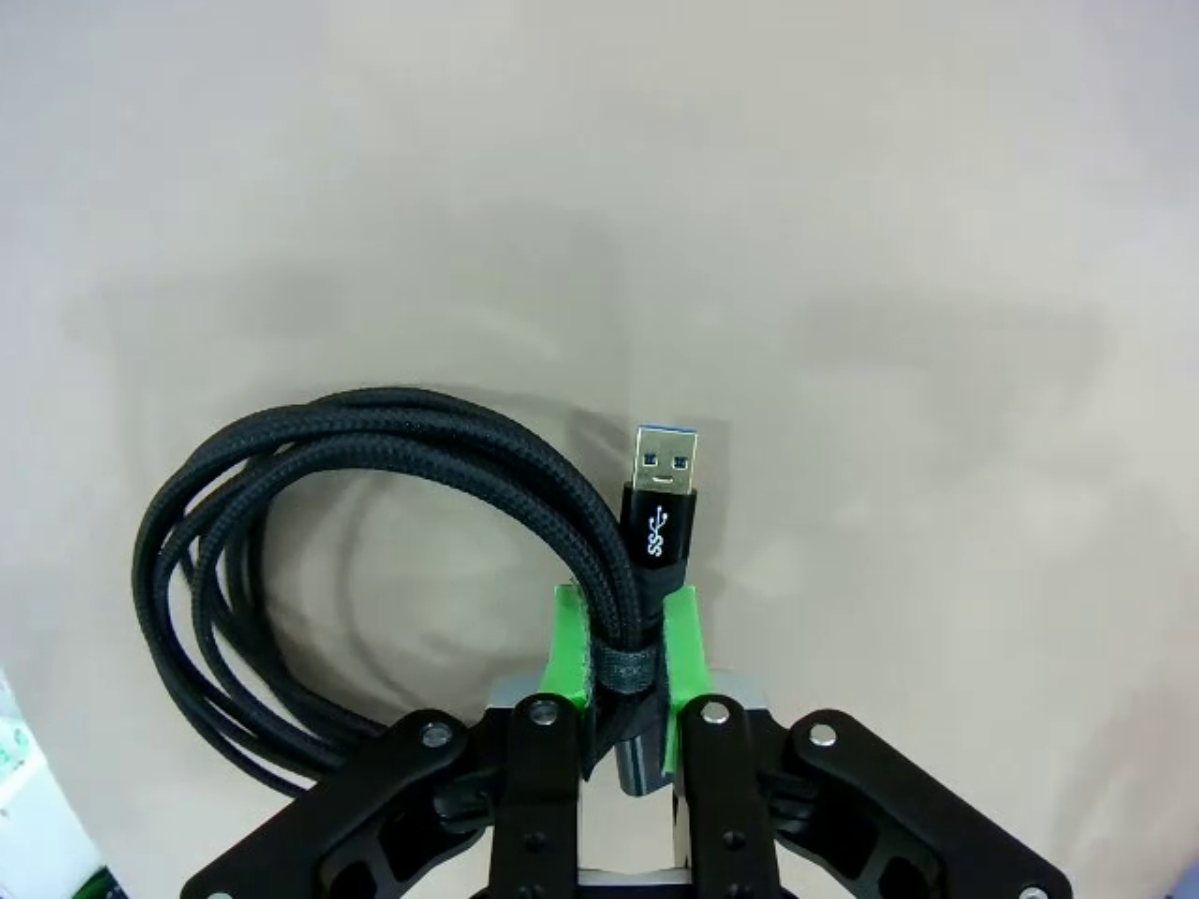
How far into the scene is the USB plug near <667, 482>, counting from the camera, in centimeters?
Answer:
It's about 13 cm away.
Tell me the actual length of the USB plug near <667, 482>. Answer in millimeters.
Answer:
Best guess, 29 mm.
